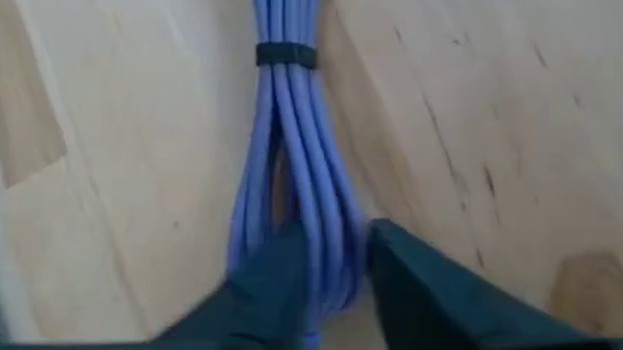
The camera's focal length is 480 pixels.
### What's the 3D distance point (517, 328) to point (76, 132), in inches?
5.2

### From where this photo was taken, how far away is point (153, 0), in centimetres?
12.9

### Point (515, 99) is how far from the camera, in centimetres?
10.0

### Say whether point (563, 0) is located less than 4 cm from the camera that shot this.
no

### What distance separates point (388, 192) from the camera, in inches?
4.4

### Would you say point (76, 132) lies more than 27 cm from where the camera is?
no

